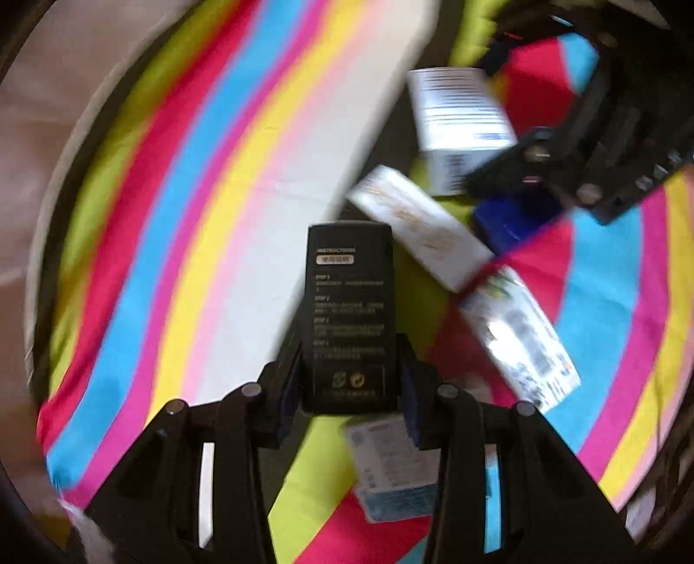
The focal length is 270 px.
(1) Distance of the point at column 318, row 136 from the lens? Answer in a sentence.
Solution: It's about 164 millimeters away.
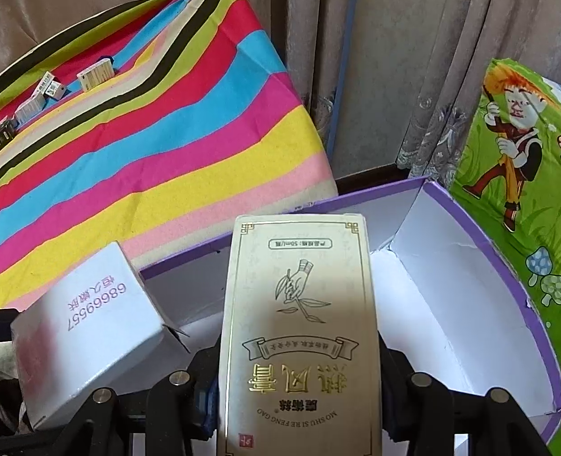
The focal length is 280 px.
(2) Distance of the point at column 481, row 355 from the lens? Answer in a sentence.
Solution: It's about 185 millimeters away.
